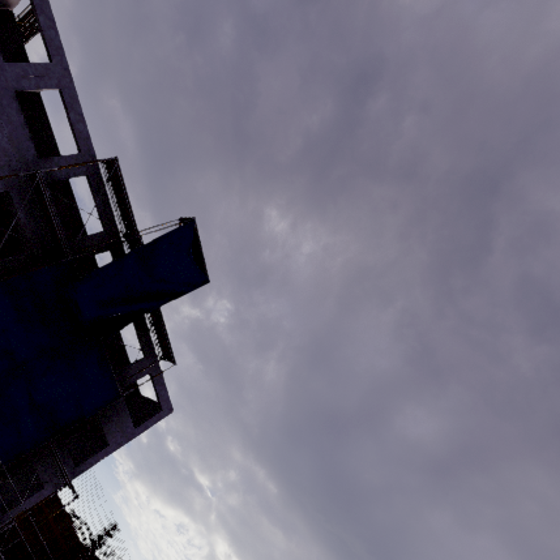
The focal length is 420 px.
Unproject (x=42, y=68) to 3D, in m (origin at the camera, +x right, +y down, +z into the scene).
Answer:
(-11.16, -9.70, 20.20)

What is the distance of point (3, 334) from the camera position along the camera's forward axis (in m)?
17.5

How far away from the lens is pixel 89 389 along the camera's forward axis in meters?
20.7

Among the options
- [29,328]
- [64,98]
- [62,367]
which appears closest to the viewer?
[29,328]

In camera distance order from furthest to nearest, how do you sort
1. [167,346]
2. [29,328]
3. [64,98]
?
[167,346] > [64,98] > [29,328]

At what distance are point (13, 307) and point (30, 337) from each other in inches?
61.8

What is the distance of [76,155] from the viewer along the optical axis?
2154cm

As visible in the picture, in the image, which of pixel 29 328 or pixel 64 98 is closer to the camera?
pixel 29 328

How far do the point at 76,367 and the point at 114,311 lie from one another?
3391 mm

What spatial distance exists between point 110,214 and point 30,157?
15.1 feet

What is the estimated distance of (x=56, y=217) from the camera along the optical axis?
821 inches

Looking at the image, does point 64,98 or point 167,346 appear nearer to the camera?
point 64,98

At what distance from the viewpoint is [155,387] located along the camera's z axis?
2589cm

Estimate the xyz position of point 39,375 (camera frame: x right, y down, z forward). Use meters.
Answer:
(-11.43, 4.62, 18.75)

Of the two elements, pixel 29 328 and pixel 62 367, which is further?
pixel 62 367

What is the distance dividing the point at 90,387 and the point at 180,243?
942 centimetres

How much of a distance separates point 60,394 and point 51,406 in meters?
0.68

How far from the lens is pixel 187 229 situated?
24779 millimetres

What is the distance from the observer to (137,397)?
29.2 meters

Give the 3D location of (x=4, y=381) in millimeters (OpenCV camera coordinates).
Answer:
(-12397, 4653, 17598)

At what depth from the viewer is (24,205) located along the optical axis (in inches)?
775

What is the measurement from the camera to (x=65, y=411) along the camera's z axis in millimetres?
19746

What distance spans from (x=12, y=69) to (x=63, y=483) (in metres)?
20.7
